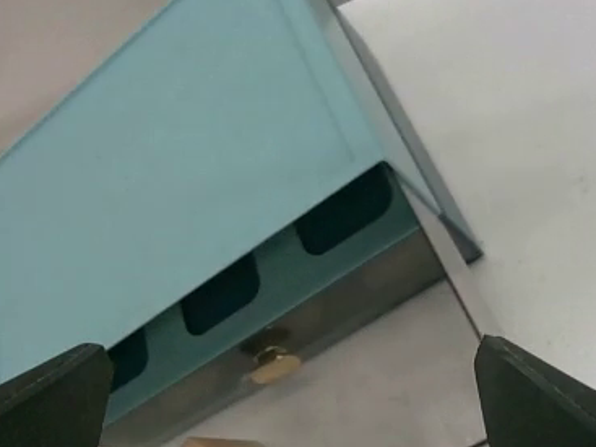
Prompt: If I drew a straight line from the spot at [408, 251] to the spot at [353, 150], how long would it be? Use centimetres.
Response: 9.9

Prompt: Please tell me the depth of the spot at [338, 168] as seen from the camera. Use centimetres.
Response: 33.4

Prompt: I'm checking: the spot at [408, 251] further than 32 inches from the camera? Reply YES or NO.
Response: NO

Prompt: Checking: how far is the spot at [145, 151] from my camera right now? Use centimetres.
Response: 43.5

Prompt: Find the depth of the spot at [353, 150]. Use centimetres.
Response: 33.1

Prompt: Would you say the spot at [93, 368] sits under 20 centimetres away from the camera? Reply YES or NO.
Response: YES

